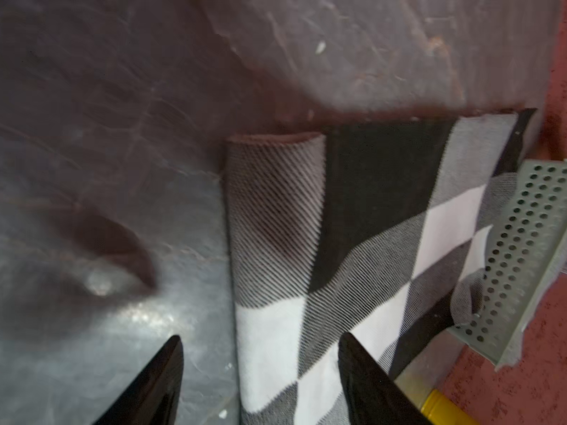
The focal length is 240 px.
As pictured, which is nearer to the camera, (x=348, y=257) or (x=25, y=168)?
(x=25, y=168)

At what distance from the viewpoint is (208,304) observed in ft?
0.39

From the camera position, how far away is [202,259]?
110 millimetres

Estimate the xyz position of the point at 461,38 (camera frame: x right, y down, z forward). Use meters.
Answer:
(0.139, -0.128, 0.201)

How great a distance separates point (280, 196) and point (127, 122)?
0.199 ft

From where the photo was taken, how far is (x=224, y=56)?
0.09 m

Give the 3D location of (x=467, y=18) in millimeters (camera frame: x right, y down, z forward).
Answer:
(141, -141, 198)

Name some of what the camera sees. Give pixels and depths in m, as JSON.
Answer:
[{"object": "scarf", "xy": [291, 258], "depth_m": 0.114}]

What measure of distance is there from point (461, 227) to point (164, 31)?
1.134ft

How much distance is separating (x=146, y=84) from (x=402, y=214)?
18.7 cm

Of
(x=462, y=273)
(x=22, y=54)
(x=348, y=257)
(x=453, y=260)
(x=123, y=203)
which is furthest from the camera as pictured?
(x=462, y=273)

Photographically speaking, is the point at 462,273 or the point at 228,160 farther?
the point at 462,273

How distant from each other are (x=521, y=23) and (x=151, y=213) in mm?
391

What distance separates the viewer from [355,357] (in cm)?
8.2

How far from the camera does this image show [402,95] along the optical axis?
0.17 meters

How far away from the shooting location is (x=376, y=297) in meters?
0.21

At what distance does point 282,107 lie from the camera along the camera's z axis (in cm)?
11.4

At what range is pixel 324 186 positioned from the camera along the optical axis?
11.3 cm
